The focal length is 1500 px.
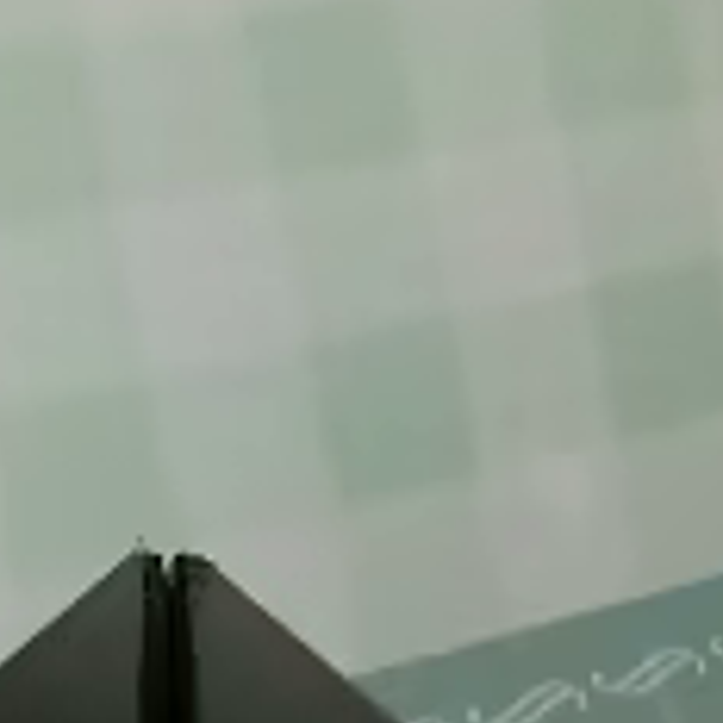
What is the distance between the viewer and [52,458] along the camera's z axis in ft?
1.081

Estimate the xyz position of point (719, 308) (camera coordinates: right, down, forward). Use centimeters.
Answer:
(9.1, -1.4, 39.6)

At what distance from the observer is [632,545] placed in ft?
1.262

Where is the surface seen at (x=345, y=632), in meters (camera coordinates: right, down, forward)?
(-0.004, 0.064, 0.355)

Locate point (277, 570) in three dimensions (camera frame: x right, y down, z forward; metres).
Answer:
(-0.020, 0.049, 0.349)

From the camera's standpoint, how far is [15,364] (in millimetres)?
327

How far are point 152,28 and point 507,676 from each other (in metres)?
0.177

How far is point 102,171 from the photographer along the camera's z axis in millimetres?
336

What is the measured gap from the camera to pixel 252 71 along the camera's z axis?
0.350m

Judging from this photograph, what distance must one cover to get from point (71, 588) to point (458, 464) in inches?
3.88

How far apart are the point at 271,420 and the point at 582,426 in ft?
0.268

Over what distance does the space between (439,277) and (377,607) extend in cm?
8.1

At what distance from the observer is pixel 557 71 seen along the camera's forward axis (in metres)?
0.380

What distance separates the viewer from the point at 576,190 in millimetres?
381

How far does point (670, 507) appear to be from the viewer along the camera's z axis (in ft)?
1.276

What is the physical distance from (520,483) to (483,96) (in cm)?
9.5

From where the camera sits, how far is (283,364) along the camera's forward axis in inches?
13.81

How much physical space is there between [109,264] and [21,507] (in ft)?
0.191
